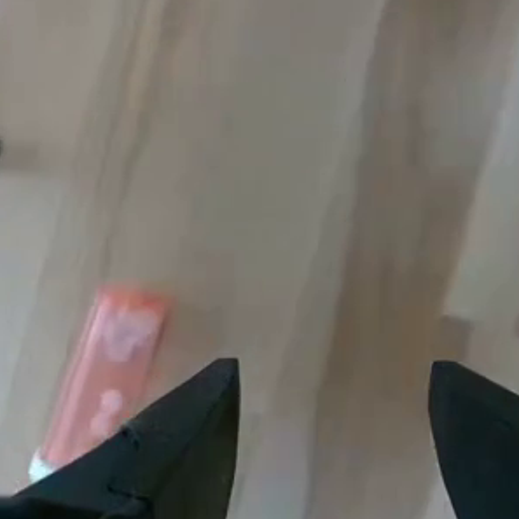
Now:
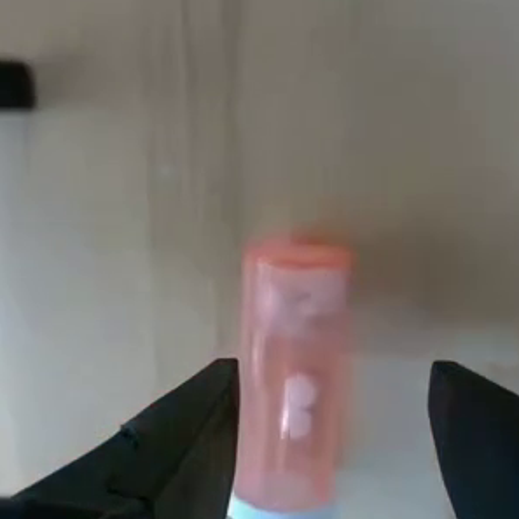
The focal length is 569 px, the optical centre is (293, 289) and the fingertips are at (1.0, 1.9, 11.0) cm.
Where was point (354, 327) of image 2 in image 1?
[160, 359]
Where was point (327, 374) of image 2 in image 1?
[131, 394]
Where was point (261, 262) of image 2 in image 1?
[107, 298]
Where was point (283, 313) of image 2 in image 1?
[113, 341]
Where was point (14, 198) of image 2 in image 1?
out of view
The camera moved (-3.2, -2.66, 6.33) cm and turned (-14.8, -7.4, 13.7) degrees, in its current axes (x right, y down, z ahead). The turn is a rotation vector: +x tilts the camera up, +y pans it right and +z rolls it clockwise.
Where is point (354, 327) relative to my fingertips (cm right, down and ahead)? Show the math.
Match in image 1: (160, 359)
Lens distortion: small
Without the rotation = (160, 359) rotated by (14.8, 7.4, -13.7) degrees = (238, 233)
Disparity in x = 238 - 354 = -116 px
Pixels from centre = 238 - 293 = -55 px
Depth = (focal length * move right - pixels from centre * move ahead) / disparity = (569 * (-3.2) - (-55) * 6.33) / (-116) = (-1820.8 - (-348.15)) / (-116) = -1472.65 / (-116) = 12.7 cm
Right of the camera = (x - centre x) * depth / focal length = (354 - 293) * 12.7 / 569 = 1.4 cm
Down from the camera = (y - centre y) * depth / focal length = (327 - 289) * 12.7 / 569 = 0.8 cm
From the fingertips = (right, down, depth) - fingertips = (1.4, 0.8, 12.7) - (1.0, 1.9, 11.0) = (0.4, -1.1, 1.7) cm
Would closing now pinch that exact spot? no
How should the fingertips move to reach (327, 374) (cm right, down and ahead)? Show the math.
Match in image 1: (131, 394)
Lens distortion: small
Without the rotation = (131, 394) rotated by (14.8, 7.4, -13.7) degrees = (221, 271)
Disparity in x = 221 - 327 = -106 px
Pixels from centre = 221 - 293 = -72 px
Depth = (focal length * move right - pixels from centre * move ahead) / disparity = (569 * (-3.2) - (-72) * 6.33) / (-106) = (-1820.8 - (-455.76)) / (-106) = -1365.04 / (-106) = 12.9 cm
Right of the camera = (x - centre x) * depth / focal length = (327 - 293) * 12.9 / 569 = 0.8 cm
Down from the camera = (y - centre y) * depth / focal length = (374 - 289) * 12.9 / 569 = 1.9 cm
From the fingertips = (right, down, depth) - fingertips = (0.8, 1.9, 12.9) - (1.0, 1.9, 11.0) = (-0.2, 0.0, 1.9) cm
Would closing now pinch that exact spot? no
